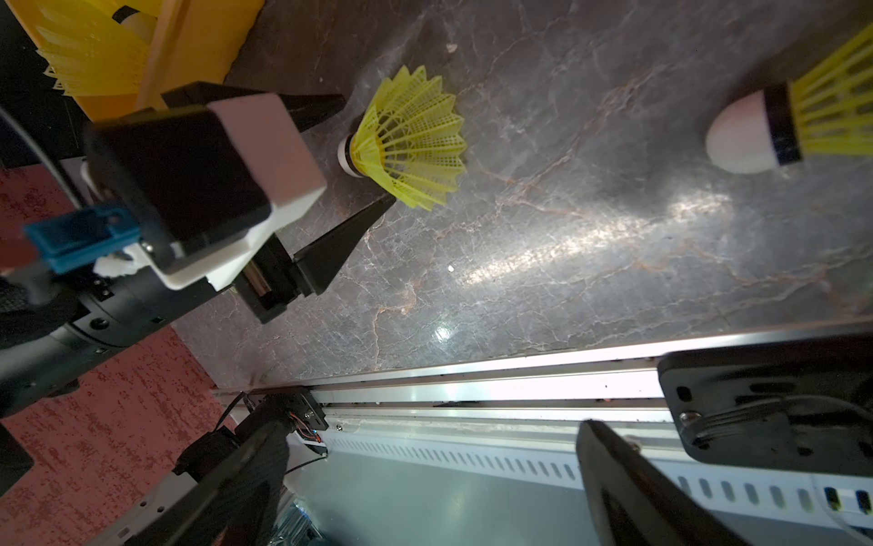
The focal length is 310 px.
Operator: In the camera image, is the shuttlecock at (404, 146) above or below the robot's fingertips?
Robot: The shuttlecock at (404, 146) appears above the robot's fingertips in the camera image.
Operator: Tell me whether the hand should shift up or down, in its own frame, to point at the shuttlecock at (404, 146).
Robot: It's up in the gripper's frame.
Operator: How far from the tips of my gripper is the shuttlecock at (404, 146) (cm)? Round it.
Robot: Around 15 centimetres, I'd say.
